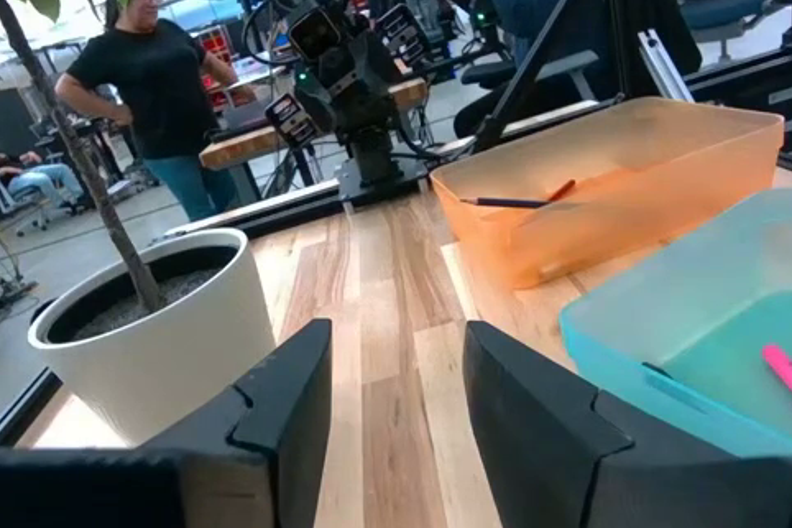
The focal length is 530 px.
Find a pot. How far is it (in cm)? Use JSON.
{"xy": [145, 372], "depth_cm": 27.3}
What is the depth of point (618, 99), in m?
0.705
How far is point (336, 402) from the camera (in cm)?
38.3
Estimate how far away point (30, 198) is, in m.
5.360
